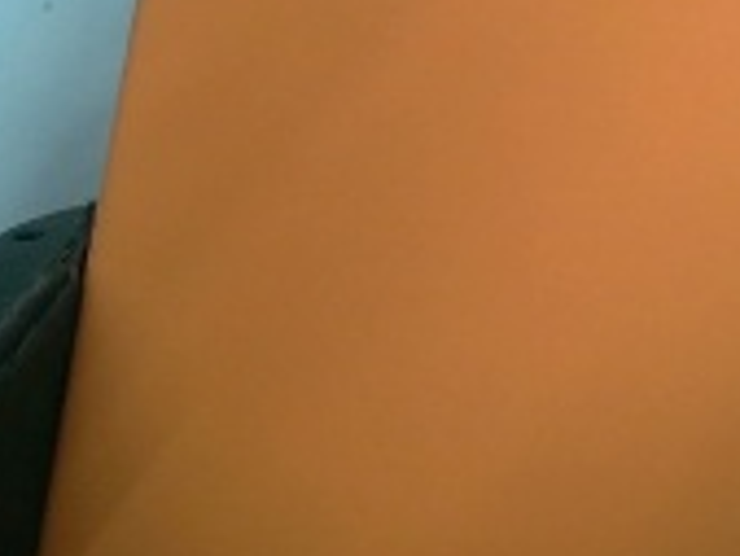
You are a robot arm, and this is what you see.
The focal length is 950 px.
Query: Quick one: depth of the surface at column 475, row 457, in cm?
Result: 7.5
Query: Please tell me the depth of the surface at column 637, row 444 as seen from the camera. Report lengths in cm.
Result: 7.4
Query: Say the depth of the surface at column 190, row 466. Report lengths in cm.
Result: 7.6
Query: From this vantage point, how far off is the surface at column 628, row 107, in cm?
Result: 8.1
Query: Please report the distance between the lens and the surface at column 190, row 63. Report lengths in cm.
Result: 8.4
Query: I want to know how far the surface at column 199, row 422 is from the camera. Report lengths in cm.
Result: 7.7
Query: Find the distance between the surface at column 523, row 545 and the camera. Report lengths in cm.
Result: 7.3
